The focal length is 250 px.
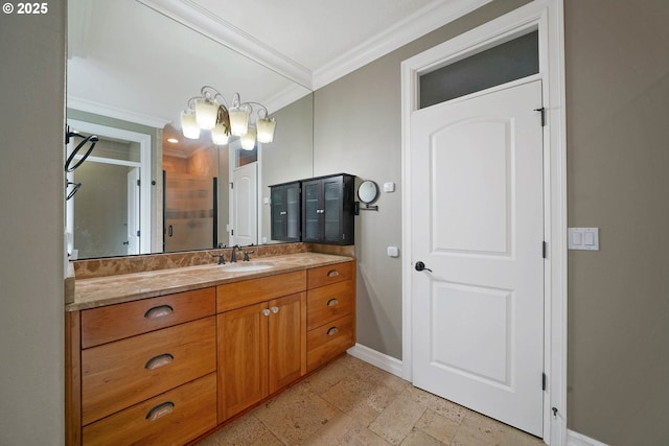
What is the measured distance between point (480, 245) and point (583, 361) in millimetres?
757

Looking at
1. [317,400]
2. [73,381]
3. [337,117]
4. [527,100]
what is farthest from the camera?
[337,117]

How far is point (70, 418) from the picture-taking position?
0.98 meters

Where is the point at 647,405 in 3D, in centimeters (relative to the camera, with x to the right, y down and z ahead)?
(148, 87, 118)

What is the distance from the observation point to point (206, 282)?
135 cm

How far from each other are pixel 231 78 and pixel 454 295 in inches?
96.8

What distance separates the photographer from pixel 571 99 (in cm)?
135

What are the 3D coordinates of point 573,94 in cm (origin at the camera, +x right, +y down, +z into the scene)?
(129, -69, 134)

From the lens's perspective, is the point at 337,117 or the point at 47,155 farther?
the point at 337,117

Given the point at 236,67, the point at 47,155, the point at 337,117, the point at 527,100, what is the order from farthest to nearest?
the point at 337,117, the point at 236,67, the point at 527,100, the point at 47,155

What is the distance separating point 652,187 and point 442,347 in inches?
56.2

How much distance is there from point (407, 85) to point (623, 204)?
1.51 m

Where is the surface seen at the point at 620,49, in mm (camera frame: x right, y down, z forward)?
(1416, -860, 1236)

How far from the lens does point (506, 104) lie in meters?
1.53

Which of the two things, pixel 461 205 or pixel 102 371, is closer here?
pixel 102 371

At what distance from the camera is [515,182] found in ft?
4.99

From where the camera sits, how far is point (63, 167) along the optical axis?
72cm

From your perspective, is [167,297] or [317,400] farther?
[317,400]

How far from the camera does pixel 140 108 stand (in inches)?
66.6

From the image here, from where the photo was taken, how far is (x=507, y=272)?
1.55 m

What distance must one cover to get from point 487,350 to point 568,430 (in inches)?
19.0

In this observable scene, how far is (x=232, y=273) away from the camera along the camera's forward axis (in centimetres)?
159

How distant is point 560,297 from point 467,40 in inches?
67.7
